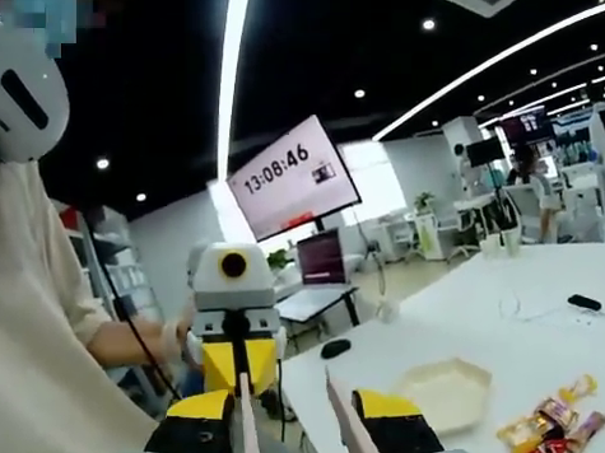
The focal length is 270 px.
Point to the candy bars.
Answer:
(541, 429)

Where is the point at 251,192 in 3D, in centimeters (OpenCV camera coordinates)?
(-22.7, -15.5, 119.8)

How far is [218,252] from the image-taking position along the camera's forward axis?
9.44 inches

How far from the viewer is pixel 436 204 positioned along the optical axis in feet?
12.45

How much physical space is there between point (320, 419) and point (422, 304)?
575 millimetres

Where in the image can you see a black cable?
(585,302)

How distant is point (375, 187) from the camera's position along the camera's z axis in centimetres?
548.4

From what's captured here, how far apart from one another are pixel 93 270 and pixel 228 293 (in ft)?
6.73

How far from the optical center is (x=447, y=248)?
12.265ft

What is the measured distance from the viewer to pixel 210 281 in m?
0.23

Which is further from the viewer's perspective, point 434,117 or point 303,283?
point 434,117

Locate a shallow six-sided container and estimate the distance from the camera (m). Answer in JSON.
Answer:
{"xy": [446, 391], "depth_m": 0.390}

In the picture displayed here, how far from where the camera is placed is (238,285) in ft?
0.77

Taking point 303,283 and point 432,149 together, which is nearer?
point 303,283

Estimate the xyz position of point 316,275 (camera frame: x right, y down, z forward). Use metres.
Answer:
(0.063, 0.219, 1.195)

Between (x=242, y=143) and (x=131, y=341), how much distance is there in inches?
159.80

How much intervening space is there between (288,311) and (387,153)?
5.35 metres

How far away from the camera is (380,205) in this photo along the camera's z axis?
5431 millimetres

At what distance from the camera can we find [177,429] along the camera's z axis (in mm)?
58

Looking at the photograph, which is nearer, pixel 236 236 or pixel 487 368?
pixel 487 368
